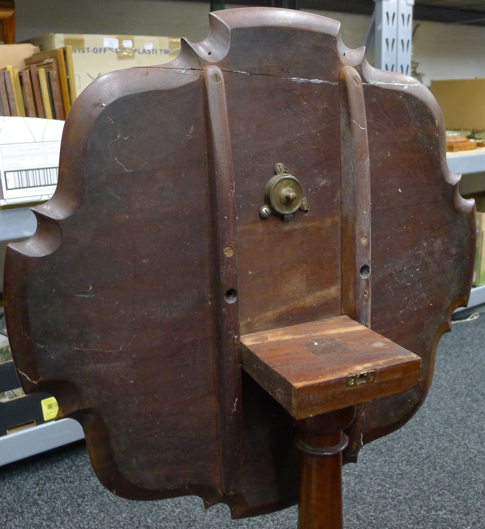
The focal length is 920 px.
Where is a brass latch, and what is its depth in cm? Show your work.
Location: (282, 195)
Endpoints: (281, 216), (283, 164)
Span in pixels = sqrt((283 - 281)^2 + (216 - 164)^2) = 52 px
Real span ≈ 6.5 cm
Distance = focal length * real span / span in pixels = 920 * 6.5 / 52 = 115.0 cm
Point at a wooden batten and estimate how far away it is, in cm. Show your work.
Location: (222, 275)
Endpoints: (216, 69), (232, 490)
Span in pixels = sqrt((232 - 216)^2 + (490 - 69)^2) = 421 px
Real span ≈ 52.5 cm
Distance = focal length * real span / span in pixels = 920 * 52.5 / 421 = 114.7 cm
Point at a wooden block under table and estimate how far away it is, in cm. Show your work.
Location: (328, 365)
Endpoints: (242, 361), (418, 368)
Span in pixels = sqrt((418 - 242)^2 + (368 - 361)^2) = 176 px
Real span ≈ 21.5 cm
Distance = focal length * real span / span in pixels = 920 * 21.5 / 176 = 112.4 cm
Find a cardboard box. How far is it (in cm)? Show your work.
Location: (109, 52)
Endpoints: (32, 42), (179, 50)
Span in pixels = sqrt((179 - 32)^2 + (50 - 42)^2) = 147 px
Real span ≈ 34.0 cm
Distance = focal length * real span / span in pixels = 920 * 34.0 / 147 = 212.8 cm
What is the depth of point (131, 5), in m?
2.589
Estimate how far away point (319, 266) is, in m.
1.212
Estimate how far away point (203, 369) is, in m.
1.173
